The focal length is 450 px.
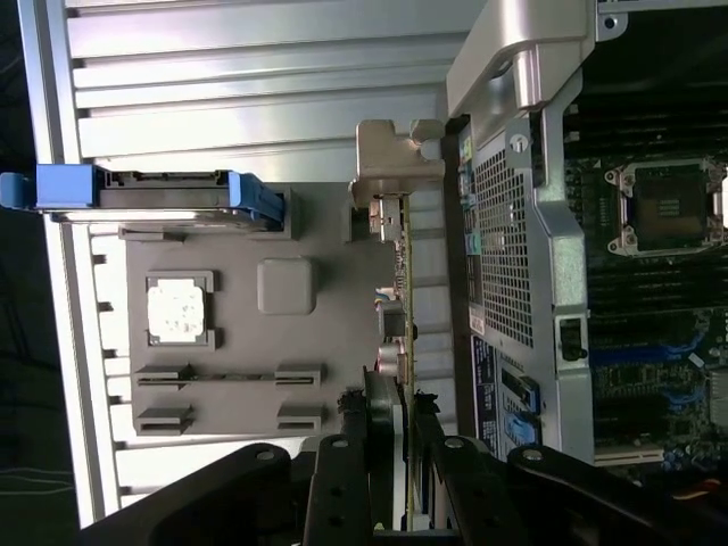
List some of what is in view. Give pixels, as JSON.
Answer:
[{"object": "gpu", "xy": [405, 307]}]

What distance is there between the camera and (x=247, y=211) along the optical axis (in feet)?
0.76

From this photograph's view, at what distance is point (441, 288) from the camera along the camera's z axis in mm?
375

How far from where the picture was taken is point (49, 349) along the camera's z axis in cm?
120.7

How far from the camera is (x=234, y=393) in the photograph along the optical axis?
371mm

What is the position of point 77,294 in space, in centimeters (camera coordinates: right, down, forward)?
(-23.9, 1.3, 37.2)

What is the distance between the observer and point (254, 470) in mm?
94

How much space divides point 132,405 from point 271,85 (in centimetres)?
28.9

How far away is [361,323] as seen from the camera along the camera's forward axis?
1.215 ft

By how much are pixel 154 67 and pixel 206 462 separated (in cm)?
33.4

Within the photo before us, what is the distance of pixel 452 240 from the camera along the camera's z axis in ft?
1.17

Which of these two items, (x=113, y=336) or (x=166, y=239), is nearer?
(x=166, y=239)

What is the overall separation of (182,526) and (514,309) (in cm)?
21.7

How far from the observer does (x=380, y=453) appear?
5.23 inches

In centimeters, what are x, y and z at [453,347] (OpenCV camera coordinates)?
(7.4, 5.6, 36.5)

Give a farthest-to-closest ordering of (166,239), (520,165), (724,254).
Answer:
(724,254)
(166,239)
(520,165)

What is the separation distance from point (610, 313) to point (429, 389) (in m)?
0.16
